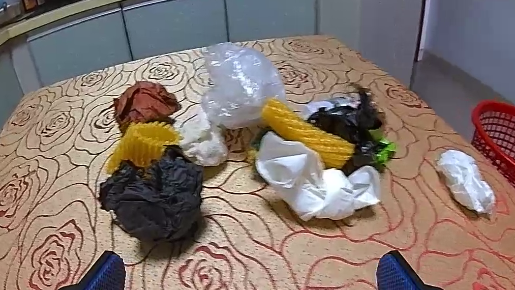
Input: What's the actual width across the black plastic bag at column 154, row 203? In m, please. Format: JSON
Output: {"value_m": 0.054}
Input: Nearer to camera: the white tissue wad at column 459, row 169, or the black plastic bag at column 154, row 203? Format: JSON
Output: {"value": "black plastic bag"}
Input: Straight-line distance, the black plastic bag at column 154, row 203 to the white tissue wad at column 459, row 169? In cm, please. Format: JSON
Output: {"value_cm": 25.4}
